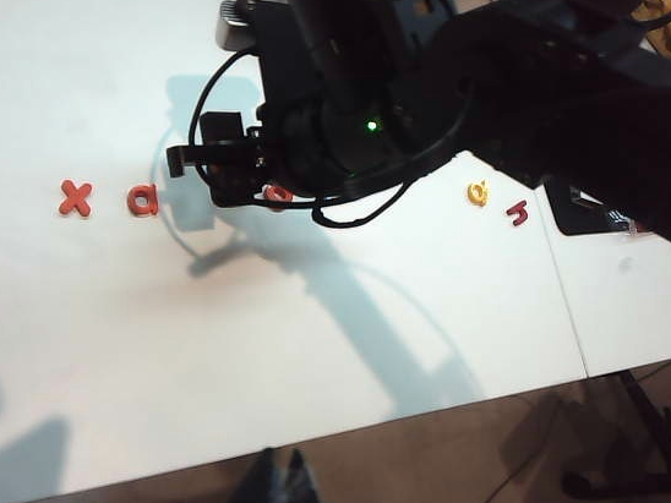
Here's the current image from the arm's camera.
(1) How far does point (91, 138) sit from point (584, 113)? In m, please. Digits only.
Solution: 0.352
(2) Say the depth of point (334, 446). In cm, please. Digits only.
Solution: 126.6
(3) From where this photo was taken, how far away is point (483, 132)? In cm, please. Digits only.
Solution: 22.0
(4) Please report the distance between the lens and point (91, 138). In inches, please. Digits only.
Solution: 16.5
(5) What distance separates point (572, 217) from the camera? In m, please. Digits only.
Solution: 0.667
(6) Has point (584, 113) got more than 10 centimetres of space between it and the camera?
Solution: Yes
